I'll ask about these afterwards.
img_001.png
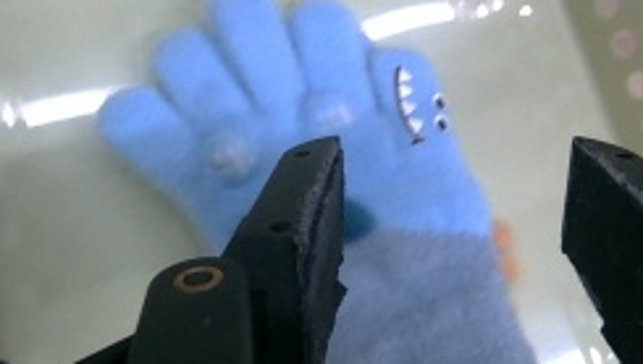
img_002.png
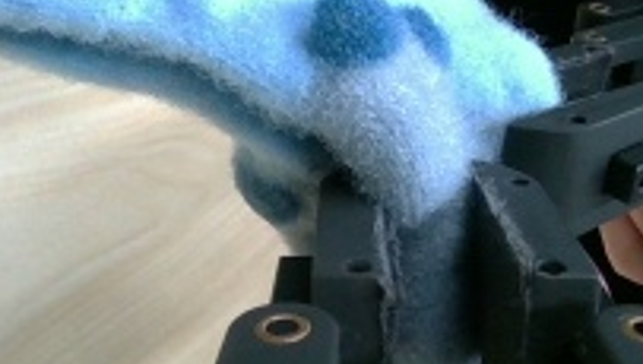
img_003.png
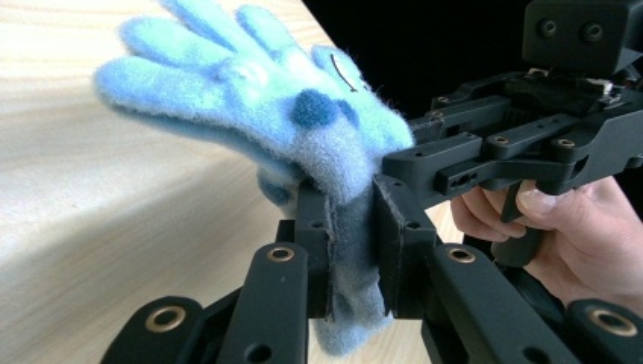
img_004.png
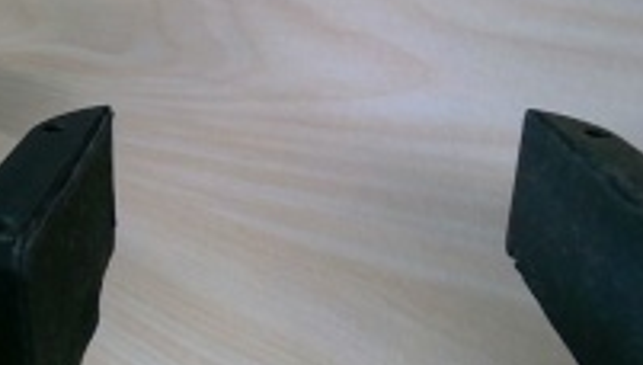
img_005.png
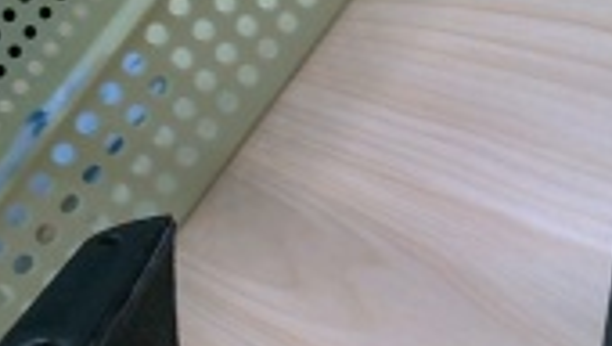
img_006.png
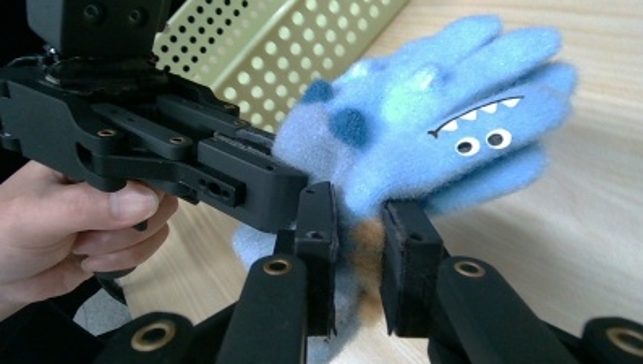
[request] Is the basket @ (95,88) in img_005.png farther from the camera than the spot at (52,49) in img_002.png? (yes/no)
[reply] Yes.
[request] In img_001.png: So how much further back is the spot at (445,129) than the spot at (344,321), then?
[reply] 2.2 centimetres.
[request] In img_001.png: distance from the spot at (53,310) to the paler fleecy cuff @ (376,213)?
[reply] 8.5 centimetres.
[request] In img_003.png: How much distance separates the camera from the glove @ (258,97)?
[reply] 8.9 centimetres.
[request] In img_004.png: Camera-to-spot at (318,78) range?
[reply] 19.9 centimetres.
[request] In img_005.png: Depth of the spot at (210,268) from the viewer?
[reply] 33.2 centimetres.
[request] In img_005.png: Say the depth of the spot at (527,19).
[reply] 30.3 centimetres.
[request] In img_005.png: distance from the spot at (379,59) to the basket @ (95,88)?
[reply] 12.0 centimetres.
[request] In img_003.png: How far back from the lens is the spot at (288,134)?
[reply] 9.2 centimetres.
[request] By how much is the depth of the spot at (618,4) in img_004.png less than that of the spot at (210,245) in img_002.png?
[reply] 11.5 centimetres.
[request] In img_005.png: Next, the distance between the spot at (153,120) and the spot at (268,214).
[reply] 6.2 centimetres.
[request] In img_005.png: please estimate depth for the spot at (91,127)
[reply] 31.2 centimetres.
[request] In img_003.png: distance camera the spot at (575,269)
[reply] 20.0 centimetres.
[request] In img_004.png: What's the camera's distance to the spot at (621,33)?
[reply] 15.8 centimetres.
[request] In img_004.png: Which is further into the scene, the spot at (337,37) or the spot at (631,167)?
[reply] The spot at (337,37).
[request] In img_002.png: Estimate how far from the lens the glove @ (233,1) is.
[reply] 8.9 centimetres.
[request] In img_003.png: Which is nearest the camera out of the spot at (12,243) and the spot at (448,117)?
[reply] The spot at (12,243).
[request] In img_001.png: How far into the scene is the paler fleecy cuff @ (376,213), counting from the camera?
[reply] 14.8 centimetres.
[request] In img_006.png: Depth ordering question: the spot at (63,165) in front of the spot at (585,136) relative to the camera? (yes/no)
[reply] Yes.
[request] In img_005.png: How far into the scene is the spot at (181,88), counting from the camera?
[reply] 33.2 centimetres.
